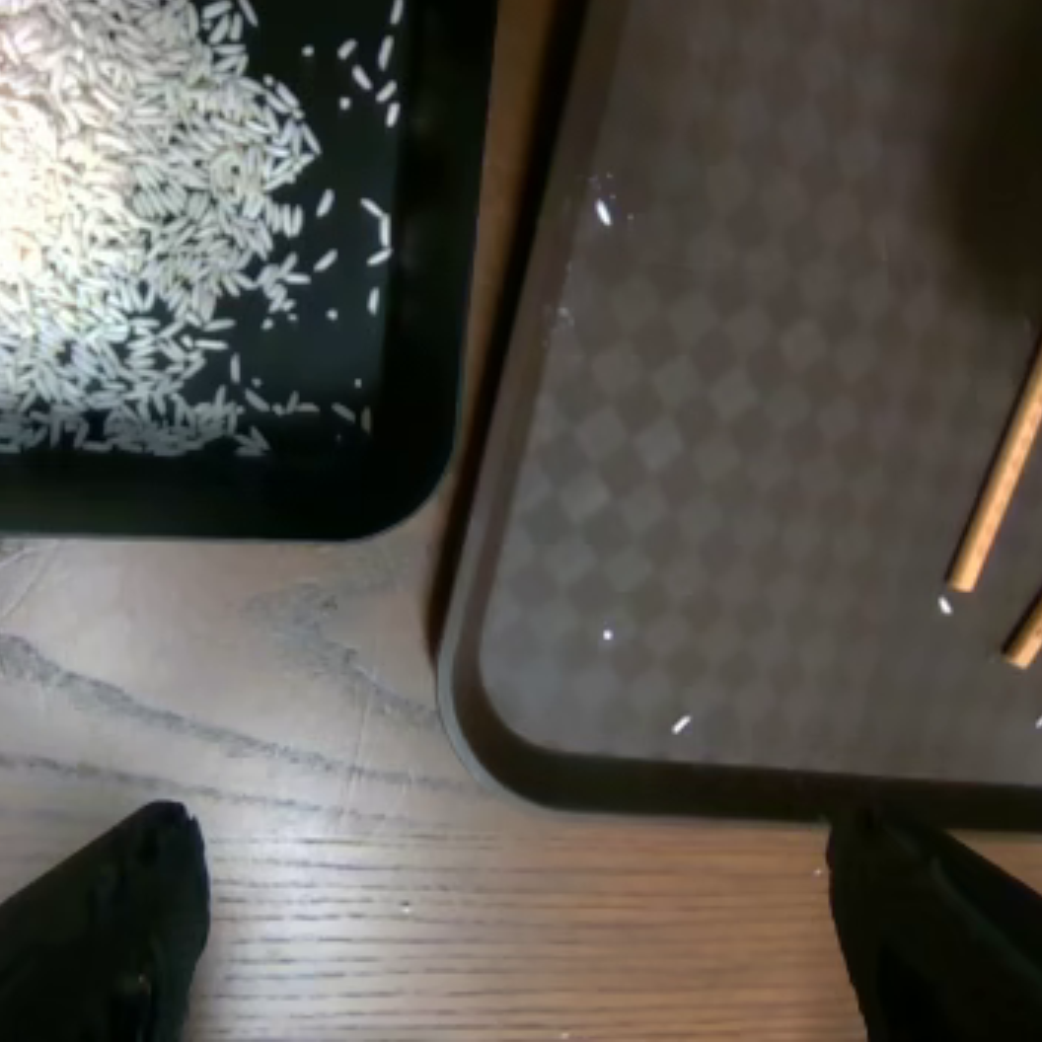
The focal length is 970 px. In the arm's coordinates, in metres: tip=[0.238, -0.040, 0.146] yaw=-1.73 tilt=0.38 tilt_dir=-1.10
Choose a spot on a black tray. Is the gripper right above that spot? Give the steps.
Black tray: pixel (335, 489)
Going straight down, the gripper lands at: (341, 555)
Offset right in the image ≈ 0.003 m
Offset up in the image ≈ 0.007 m
Image right, in the arm's axes = (cos(yaw), sin(yaw)) = (cos(-1.73), sin(-1.73)) = (-0.159, -0.987)
Image up, in the arm's axes = (-sin(yaw), cos(yaw)) = (0.987, -0.159)
Move = offset right × image right + offset up × image up = 0.003 × (-0.159, -0.987) + 0.007 × (0.987, -0.159) = (0.006, -0.004) m
Goal = tip + move = (0.238, -0.040) + (0.006, -0.004) = (0.244, -0.044) m
Length of the move = √(0.006² + (-0.004)²) = 0.007 m
Lined up (within 0.02 m)? 0.007 < 0.02, so yes
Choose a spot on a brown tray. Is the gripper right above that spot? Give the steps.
Brown tray: pixel (836, 149)
Going straight down, the gripper lands at: (341, 555)
Offset right in the image ≈ 0.136 m
Offset up in the image ≈ 0.090 m
Image right, in the arm's axes = (cos(yaw), sin(yaw)) = (cos(-1.73), sin(-1.73)) = (-0.159, -0.987)
Image up, in the arm's axes = (-sin(yaw), cos(yaw)) = (0.987, -0.159)
Move = offset right × image right + offset up × image up = 0.136 × (-0.159, -0.987) + 0.090 × (0.987, -0.159) = (0.067, -0.149) m
Goal = tip + move = (0.238, -0.040) + (0.067, -0.149) = (0.305, -0.189) m
Length of the move = √(0.067² + (-0.149)²) = 0.163 m
Lined up (within 0.02 m)? 0.163 ≥ 0.02, so no
